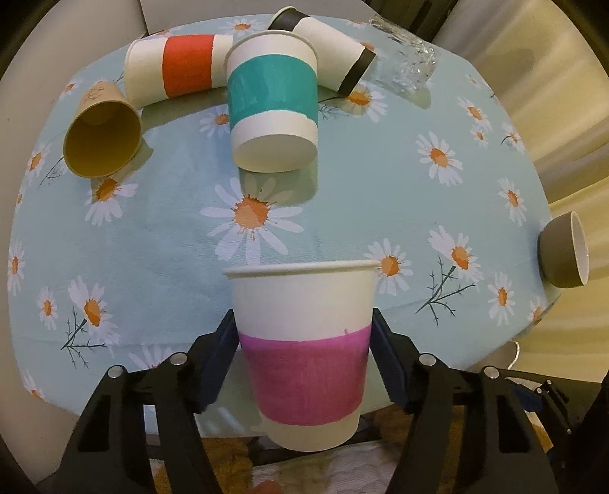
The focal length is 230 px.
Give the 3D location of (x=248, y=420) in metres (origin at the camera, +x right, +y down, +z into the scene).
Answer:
(-0.038, 0.112, 0.126)

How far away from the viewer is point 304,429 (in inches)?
3.28

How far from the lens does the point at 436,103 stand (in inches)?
8.31

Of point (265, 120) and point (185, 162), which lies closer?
point (265, 120)

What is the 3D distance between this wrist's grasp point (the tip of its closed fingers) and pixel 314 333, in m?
0.05

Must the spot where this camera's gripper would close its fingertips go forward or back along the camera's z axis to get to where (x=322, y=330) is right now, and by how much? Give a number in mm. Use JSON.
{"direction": "back", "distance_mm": 51}

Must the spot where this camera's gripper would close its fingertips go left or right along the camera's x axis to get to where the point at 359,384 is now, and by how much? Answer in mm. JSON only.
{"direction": "right", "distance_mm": 25}

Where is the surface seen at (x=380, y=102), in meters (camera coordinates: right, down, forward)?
(0.076, -0.154, 0.193)

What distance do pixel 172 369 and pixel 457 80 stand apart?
470 mm

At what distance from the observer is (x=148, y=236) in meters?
0.14

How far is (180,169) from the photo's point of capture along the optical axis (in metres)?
0.15

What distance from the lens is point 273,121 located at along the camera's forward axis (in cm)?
11.0

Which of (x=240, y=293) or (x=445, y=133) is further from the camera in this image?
(x=445, y=133)

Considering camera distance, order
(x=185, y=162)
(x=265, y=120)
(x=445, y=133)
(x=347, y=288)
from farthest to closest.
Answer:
(x=445, y=133) → (x=185, y=162) → (x=265, y=120) → (x=347, y=288)

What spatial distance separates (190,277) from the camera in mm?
139

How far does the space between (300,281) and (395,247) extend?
0.11 meters

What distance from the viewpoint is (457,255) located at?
0.17 meters

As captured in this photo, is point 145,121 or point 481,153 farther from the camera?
point 481,153

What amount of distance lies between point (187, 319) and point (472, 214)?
0.841 feet

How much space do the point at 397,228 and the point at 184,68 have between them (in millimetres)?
212

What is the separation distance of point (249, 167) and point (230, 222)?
0.04m

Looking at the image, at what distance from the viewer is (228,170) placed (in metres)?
0.16

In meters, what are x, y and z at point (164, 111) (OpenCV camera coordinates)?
(-0.130, -0.132, 0.159)

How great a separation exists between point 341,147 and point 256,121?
85 millimetres

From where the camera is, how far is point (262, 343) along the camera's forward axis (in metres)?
0.08

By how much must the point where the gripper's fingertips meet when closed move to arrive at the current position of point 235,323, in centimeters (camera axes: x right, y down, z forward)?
(-3.2, -0.3, -2.9)

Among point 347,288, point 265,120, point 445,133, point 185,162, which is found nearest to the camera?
point 347,288
